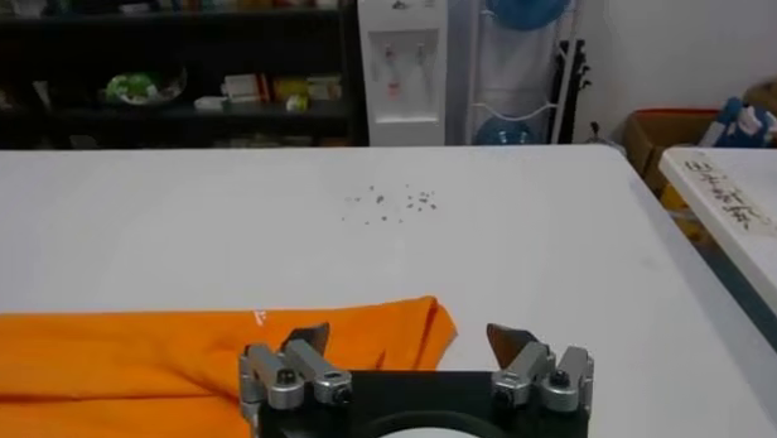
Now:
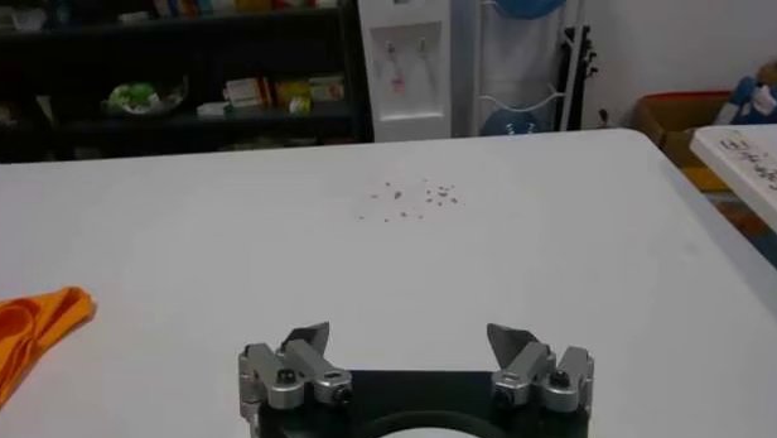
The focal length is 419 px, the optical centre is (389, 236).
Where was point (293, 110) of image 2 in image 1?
[290, 108]
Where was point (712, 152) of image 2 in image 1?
[676, 172]
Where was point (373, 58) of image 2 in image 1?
[371, 61]
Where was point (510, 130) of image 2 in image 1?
[502, 138]
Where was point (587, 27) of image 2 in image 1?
[581, 40]
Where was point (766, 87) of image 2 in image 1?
[751, 108]
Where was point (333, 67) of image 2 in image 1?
[332, 68]
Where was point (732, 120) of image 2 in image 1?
[718, 138]
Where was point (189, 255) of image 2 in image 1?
[177, 248]
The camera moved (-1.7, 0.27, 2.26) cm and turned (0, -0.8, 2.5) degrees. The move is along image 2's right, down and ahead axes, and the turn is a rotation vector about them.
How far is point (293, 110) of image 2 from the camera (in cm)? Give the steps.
Match in image 1: (290, 108)
Lens distortion: small
With the camera's turn undone = (290, 108) rotated by (0, 0.8, -2.5) degrees = (291, 113)
Parallax in y = 113 - 110 = 3 px, too small to triangulate
Depth ≈ 167.7 cm
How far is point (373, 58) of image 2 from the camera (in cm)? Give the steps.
Match in image 1: (371, 61)
Lens distortion: small
With the camera's turn undone = (371, 61) rotated by (0, 0.8, -2.5) degrees = (369, 62)
Parallax in x = 369 - 373 = -4 px, too small to triangulate
Depth ≈ 144.2 cm
